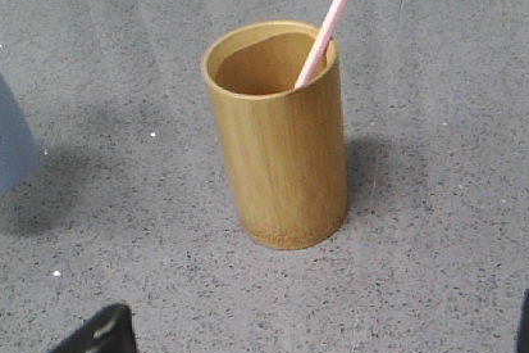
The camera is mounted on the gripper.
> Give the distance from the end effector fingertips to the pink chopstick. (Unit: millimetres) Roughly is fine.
about 275 millimetres
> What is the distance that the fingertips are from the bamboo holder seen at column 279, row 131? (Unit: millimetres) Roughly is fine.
about 238 millimetres
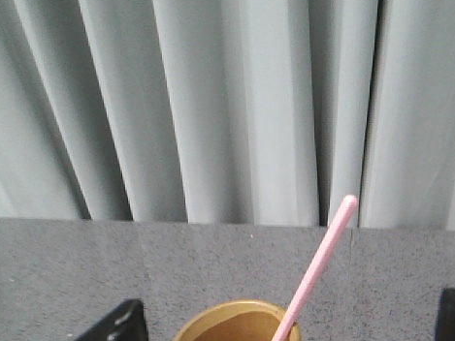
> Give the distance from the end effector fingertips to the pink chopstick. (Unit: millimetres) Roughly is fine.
about 164 millimetres
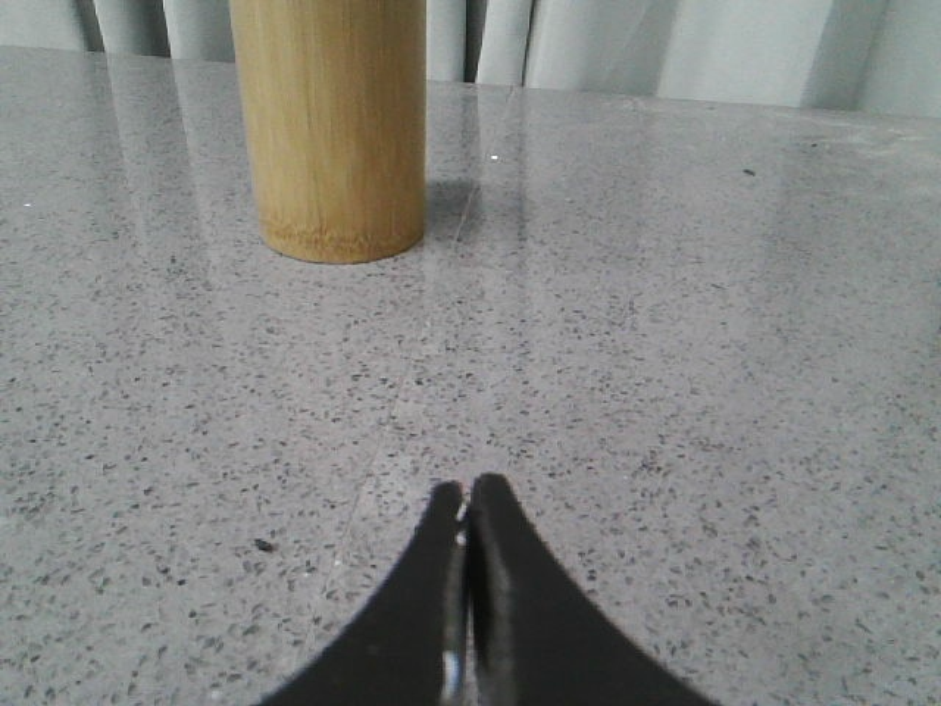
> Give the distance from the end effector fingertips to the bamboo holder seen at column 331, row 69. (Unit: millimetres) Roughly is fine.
about 215 millimetres
